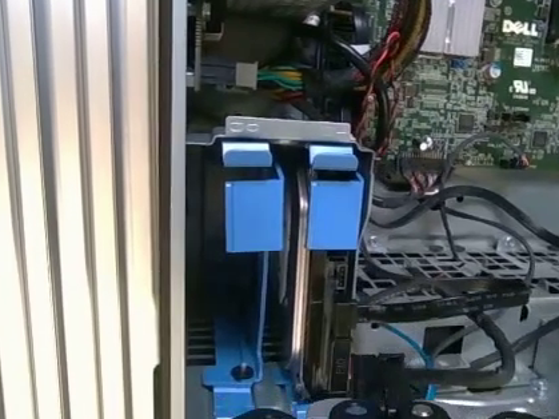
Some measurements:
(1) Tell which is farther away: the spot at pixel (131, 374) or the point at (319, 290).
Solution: spot at pixel (131, 374)
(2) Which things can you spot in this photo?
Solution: Blue drive holders, green circuit board, black cables, colourful wires, metal casing, ridged panel
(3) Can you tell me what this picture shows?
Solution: It shows the inside of an opened Dell computer, with blue plastic drive holders, a green circuit board and a lot of cables.
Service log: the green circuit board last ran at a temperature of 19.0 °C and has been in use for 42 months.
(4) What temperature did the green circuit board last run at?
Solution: The green circuit board last ran at 19.0 °C.
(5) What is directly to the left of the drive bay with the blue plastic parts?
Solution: A ridged, pale metallic panel is to the left of it.
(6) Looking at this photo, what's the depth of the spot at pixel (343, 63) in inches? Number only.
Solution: 10.7
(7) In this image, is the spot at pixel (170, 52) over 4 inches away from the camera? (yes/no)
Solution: yes
